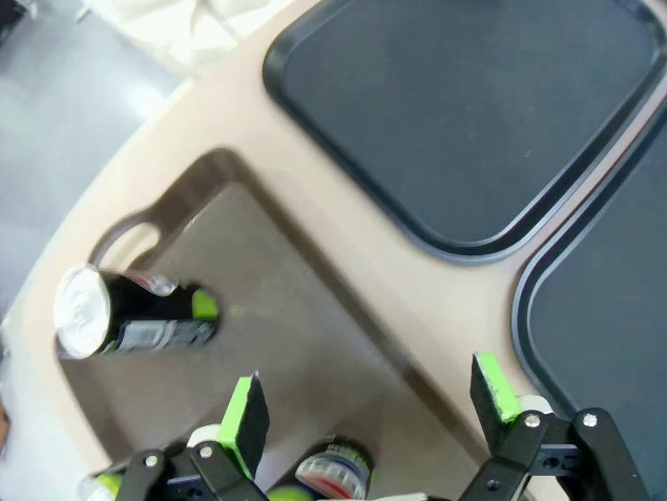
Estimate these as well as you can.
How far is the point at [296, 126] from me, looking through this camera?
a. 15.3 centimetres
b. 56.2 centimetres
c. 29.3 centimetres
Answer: c.
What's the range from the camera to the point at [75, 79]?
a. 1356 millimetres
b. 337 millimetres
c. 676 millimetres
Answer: a.
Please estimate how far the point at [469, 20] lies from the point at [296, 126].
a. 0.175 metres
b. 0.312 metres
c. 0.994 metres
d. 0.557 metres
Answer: a.
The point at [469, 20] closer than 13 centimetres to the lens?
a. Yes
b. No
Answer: b.
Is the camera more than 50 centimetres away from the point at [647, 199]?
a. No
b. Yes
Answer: a.
